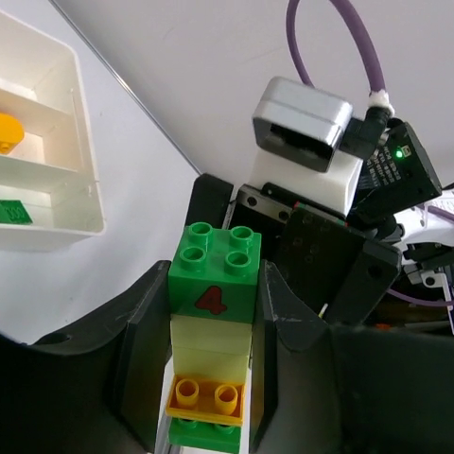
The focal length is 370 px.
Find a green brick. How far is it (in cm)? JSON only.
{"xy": [213, 274], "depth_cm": 13.0}
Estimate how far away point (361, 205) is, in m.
0.26
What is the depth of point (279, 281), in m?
0.12
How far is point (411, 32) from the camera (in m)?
0.62
